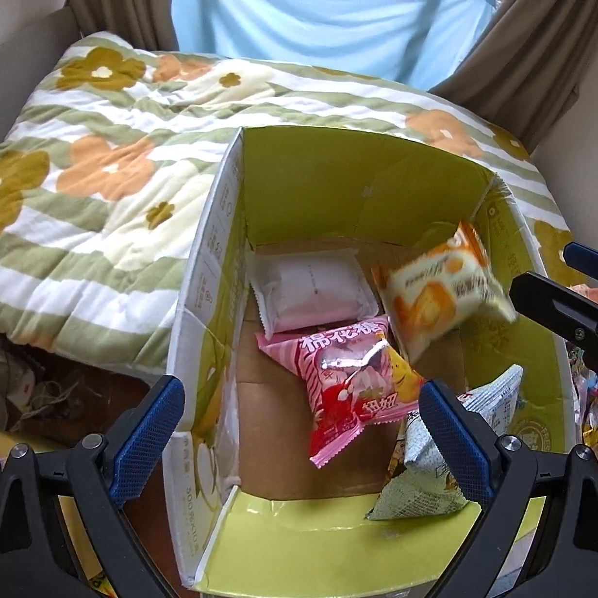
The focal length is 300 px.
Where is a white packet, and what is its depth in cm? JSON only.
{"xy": [312, 288], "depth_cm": 26.0}
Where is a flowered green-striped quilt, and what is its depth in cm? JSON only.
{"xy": [61, 246], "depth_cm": 46.4}
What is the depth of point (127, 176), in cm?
57.4
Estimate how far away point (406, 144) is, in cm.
23.2
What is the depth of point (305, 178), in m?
0.254
